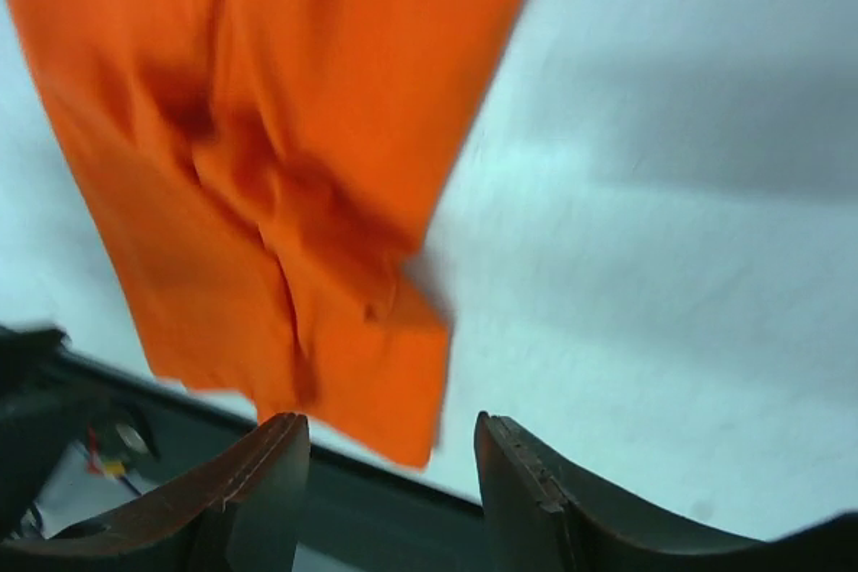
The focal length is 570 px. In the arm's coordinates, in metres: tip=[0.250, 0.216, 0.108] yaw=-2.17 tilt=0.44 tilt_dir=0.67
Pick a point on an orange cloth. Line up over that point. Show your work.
Orange cloth: pixel (262, 148)
Where the gripper would land: (499, 222)
Gap right in the picture ≈ -0.105 m
Gap up in the picture ≈ 0.012 m
Picture right, in the arm's axes = (cos(yaw), sin(yaw)) = (cos(-2.17), sin(-2.17)) = (-0.564, -0.826)
Picture up, in the arm's axes = (-sin(yaw), cos(yaw)) = (0.826, -0.564)
Move = gap right · picture right + gap up · picture up = -0.105 · (-0.564, -0.826) + 0.012 · (0.826, -0.564) = (0.069, 0.080) m
Goal = tip + move = (0.250, 0.216) + (0.069, 0.080) = (0.319, 0.296) m
Length of the move = √(0.069² + 0.080²) = 0.106 m
Lined up to begin with (within 0.02 m)? 0.106 ≥ 0.02, so no
